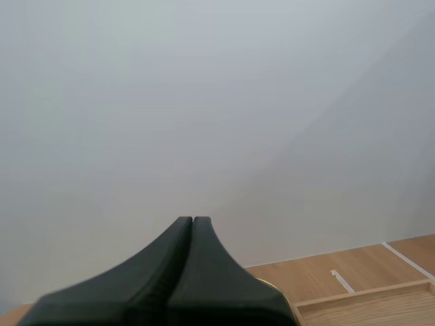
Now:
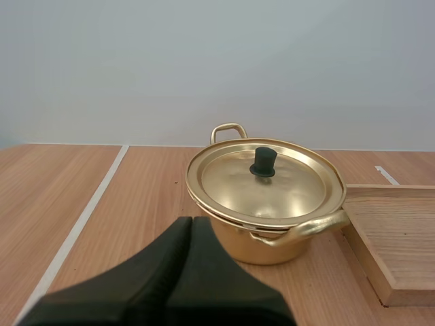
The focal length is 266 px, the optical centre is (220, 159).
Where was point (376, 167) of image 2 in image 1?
[332, 271]
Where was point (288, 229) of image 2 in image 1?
out of view
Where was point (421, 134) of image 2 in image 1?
[361, 232]
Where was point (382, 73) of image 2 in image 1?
[314, 195]
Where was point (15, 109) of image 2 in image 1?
[14, 275]
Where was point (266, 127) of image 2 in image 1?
[235, 251]
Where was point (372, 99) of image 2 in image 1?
[313, 215]
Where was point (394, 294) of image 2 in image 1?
out of view
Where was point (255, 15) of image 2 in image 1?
[209, 174]
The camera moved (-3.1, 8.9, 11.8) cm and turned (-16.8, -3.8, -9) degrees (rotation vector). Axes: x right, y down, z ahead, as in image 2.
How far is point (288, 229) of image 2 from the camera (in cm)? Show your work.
Match in image 1: out of view, so can't triangulate
Depth ~ 21.5 cm
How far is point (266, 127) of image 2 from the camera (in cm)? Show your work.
Match in image 1: (235, 251)
Lens distortion: small
With the camera's turn undone = (235, 251) rotated by (16.8, 3.8, 9) degrees = (244, 173)
Parallax in y = 173 - 127 = 46 px
Pixels from centre = 173 - 159 = 14 px
Depth = (focal length * move down - pixels from centre * move ahead) / parallax = (266 * 8.9 - 14 * 11.8) / 46 = (2367.4 - 165.2) / 46 = 2202.2 / 46 = 47.9 cm
